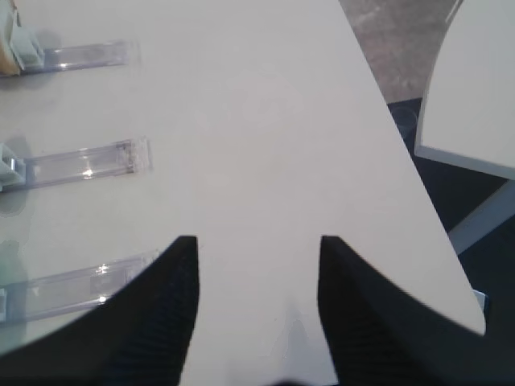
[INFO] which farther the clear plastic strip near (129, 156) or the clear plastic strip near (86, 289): the clear plastic strip near (129, 156)
